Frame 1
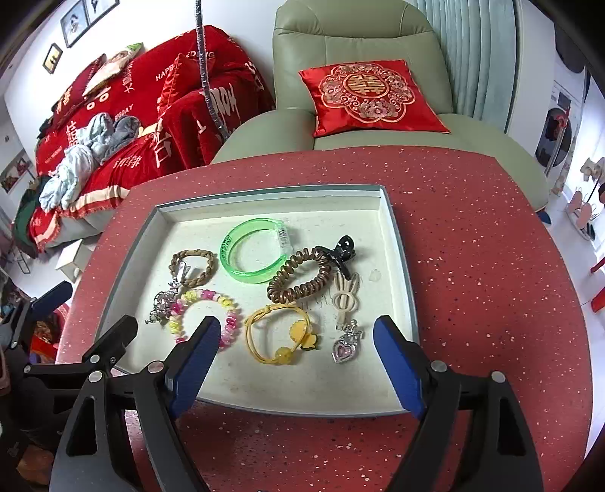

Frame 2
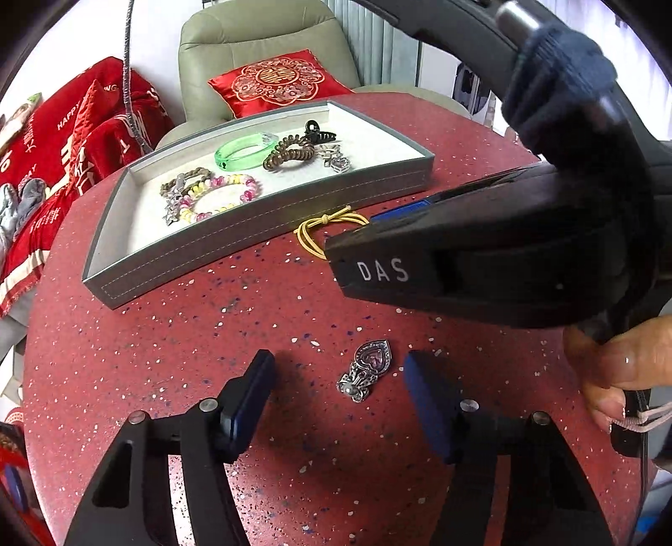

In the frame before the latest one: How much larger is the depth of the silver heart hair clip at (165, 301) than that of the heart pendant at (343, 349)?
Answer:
Around 3.8 cm
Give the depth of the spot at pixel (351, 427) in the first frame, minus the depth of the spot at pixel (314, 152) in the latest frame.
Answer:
-10.7 cm
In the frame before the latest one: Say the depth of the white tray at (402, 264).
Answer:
Around 17.1 cm
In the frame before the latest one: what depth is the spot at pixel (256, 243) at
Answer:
Around 24.5 cm
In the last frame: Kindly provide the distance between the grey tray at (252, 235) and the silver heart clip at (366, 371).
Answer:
Around 11.3 cm
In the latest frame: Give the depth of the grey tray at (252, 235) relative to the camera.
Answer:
Around 16.5 cm
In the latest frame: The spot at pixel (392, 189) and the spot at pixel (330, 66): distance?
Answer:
Around 109.7 cm
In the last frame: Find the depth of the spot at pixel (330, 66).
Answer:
Around 82.8 cm
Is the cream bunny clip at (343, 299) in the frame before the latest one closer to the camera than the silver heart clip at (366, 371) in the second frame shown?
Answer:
No
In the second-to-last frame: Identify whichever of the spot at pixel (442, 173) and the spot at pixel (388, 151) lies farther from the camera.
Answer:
The spot at pixel (388, 151)
